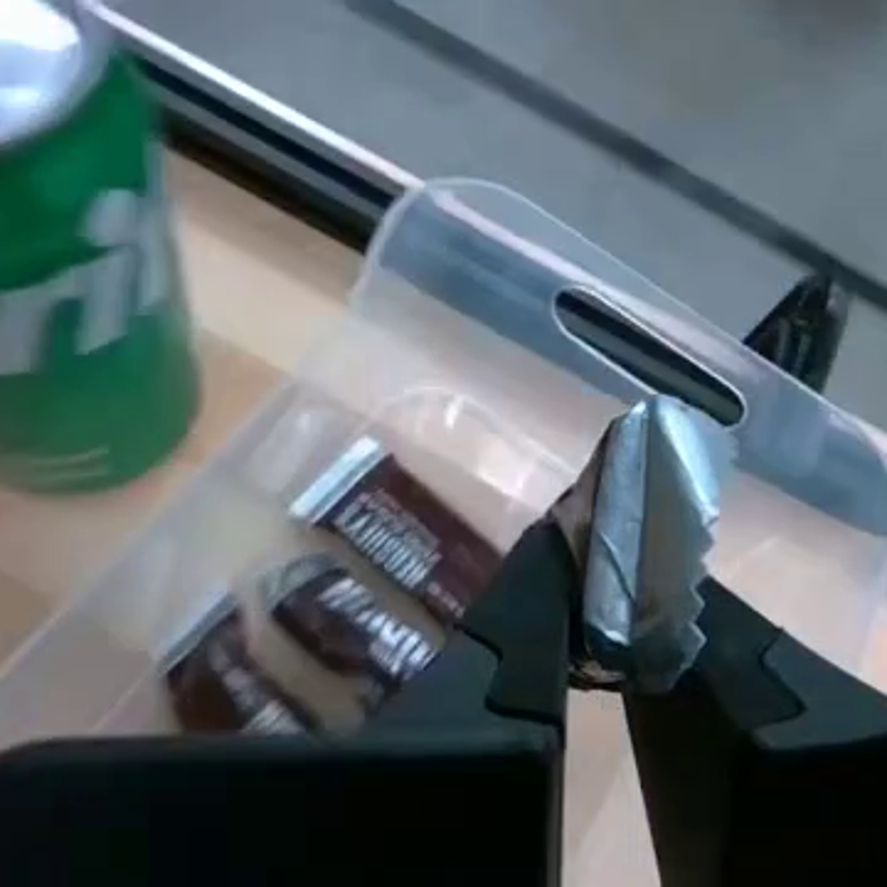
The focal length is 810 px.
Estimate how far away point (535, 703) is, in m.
0.063
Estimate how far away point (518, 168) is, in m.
1.454
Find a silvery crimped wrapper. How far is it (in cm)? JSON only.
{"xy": [636, 508], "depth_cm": 8.1}
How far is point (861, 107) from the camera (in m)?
1.786
